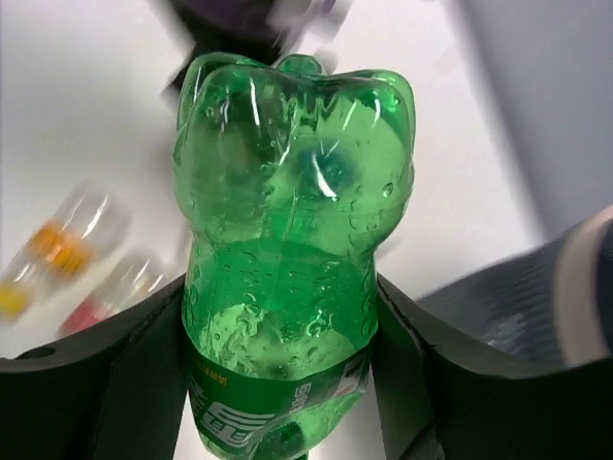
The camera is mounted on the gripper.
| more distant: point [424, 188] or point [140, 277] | Point [424, 188]. |
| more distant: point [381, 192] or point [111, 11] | Point [111, 11]. |
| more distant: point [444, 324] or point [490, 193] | Point [490, 193]. |
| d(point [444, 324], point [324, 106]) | 6 cm. |
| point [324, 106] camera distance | 9 cm. |
